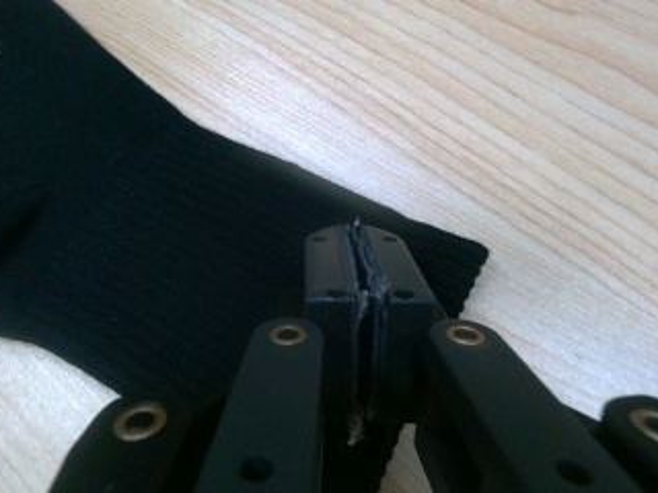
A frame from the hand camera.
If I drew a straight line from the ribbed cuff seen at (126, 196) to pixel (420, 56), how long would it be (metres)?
approximately 0.103 m
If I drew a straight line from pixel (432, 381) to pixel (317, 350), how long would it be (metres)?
approximately 0.018 m
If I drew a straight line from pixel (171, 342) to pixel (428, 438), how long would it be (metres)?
approximately 0.054 m
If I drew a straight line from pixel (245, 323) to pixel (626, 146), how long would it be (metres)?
approximately 0.121 m
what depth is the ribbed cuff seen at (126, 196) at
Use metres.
approximately 0.111 m
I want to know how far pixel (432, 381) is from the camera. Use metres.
approximately 0.068 m
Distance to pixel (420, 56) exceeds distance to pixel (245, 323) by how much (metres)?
approximately 0.055 m
